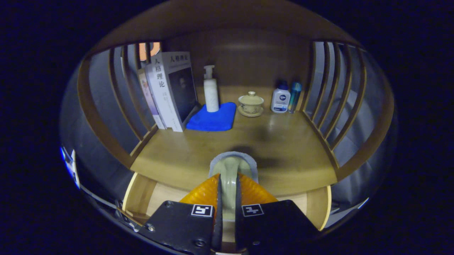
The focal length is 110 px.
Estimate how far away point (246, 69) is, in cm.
31.3
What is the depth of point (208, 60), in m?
0.299
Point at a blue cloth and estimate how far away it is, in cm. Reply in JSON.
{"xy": [205, 121], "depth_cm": 32.0}
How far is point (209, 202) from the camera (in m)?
0.074
